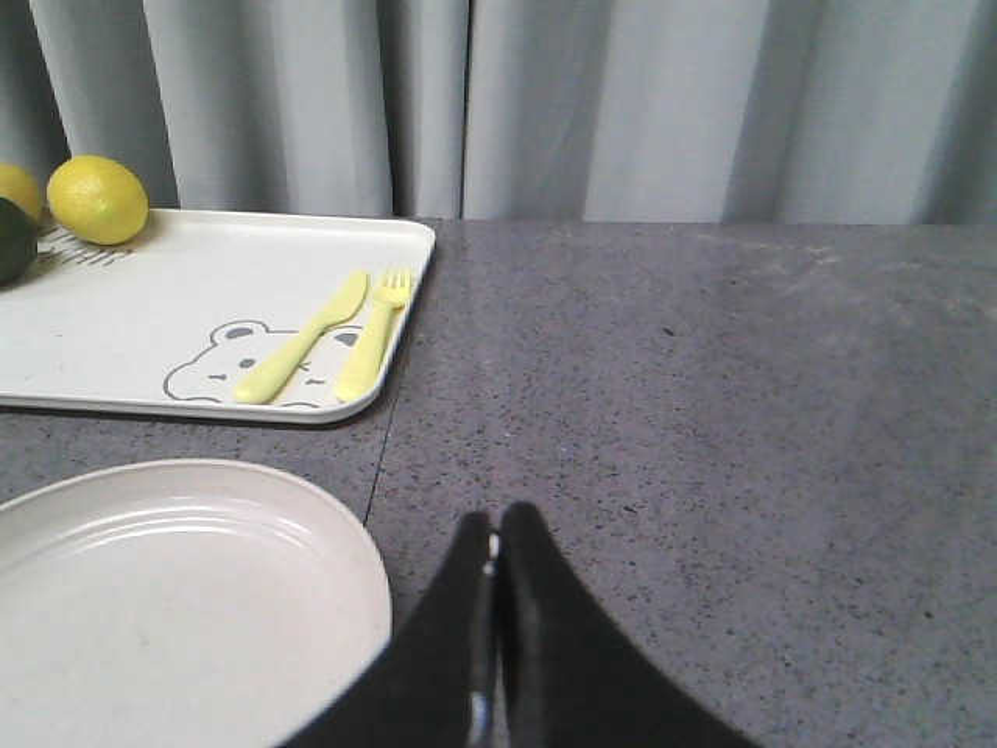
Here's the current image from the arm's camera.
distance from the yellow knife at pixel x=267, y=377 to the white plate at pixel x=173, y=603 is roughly 15.3 cm
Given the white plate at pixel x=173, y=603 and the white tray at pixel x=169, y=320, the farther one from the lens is the white tray.
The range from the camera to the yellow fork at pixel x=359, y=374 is 44.2 cm.
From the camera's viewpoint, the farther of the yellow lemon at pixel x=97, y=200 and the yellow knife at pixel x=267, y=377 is the yellow lemon.
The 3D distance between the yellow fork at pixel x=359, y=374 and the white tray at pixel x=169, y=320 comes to 15.3 cm.
